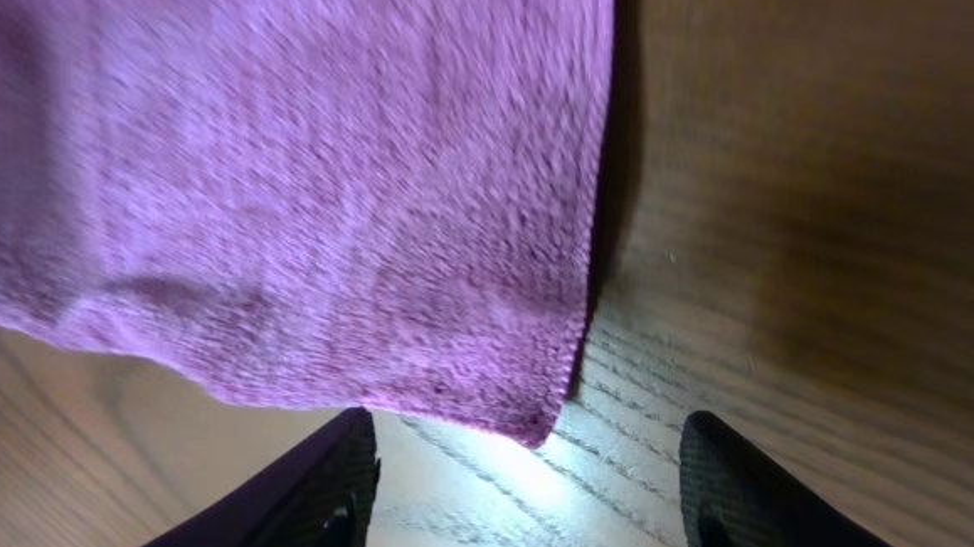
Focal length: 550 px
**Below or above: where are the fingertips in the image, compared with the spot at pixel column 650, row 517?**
above

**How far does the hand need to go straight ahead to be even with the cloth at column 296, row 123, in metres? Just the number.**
0.069

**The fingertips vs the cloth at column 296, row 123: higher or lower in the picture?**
lower

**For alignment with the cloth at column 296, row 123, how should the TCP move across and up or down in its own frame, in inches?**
left: 2.3; up: 1.7

